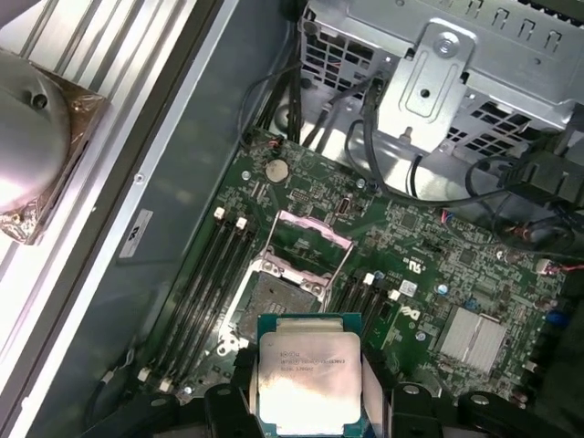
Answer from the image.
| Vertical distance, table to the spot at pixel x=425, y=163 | 0.0 centimetres |
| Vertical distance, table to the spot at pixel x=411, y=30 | 9.6 centimetres |
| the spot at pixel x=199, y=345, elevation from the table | 2.3 centimetres |
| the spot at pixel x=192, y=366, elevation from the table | 2.1 centimetres |
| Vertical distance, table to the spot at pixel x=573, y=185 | 8.6 centimetres |
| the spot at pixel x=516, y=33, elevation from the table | 9.5 centimetres |
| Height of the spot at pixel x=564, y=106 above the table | 9.2 centimetres |
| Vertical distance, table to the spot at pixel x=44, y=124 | 4.0 centimetres |
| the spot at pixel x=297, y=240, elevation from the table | 1.7 centimetres |
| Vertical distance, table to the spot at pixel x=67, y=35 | 0.0 centimetres |
